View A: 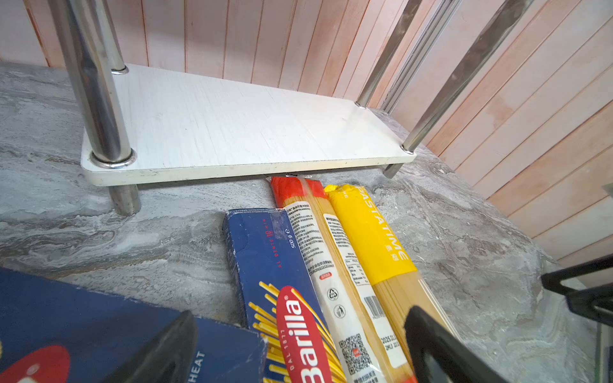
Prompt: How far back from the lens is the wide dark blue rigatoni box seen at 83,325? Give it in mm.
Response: Roughly 109mm.

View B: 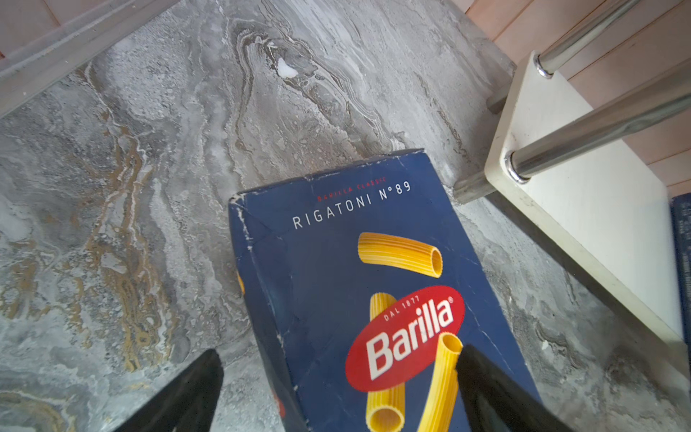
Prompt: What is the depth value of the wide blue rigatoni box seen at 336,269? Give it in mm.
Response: Roughly 132mm.

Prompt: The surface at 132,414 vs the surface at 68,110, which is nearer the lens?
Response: The surface at 132,414.

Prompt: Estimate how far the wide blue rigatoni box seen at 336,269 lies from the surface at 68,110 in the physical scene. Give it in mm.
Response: Roughly 208mm.

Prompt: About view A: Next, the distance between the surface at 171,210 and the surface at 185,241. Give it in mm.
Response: Roughly 42mm.

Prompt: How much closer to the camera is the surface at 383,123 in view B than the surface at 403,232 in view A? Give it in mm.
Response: 104mm.

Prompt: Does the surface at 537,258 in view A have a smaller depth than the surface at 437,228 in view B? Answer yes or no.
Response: No.

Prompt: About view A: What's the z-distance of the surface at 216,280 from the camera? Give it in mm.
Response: Roughly 213mm.

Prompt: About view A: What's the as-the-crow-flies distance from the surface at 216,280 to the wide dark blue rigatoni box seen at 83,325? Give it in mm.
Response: Roughly 108mm.

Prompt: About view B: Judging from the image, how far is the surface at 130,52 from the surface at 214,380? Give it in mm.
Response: Roughly 235mm.

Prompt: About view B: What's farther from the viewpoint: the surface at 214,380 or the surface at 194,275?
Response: The surface at 194,275.

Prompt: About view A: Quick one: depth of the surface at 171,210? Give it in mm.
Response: Roughly 244mm.

